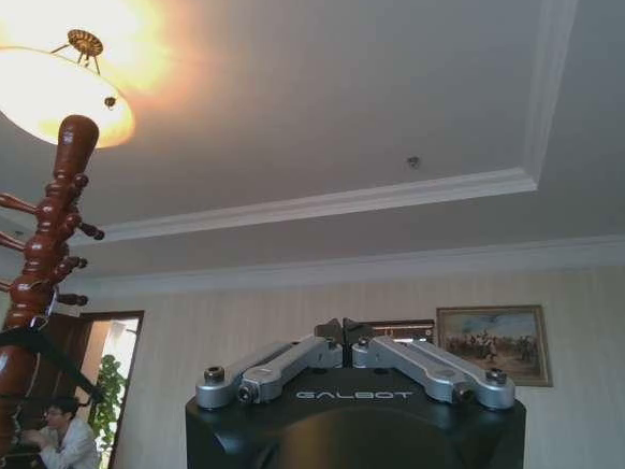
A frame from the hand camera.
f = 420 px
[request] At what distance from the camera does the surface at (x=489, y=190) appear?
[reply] around 2.75 metres
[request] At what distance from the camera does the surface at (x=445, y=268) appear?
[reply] around 3.67 metres
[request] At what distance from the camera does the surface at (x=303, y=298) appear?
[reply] around 4.05 metres
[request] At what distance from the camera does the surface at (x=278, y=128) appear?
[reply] around 2.43 metres
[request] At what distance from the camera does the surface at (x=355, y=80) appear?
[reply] around 2.04 metres
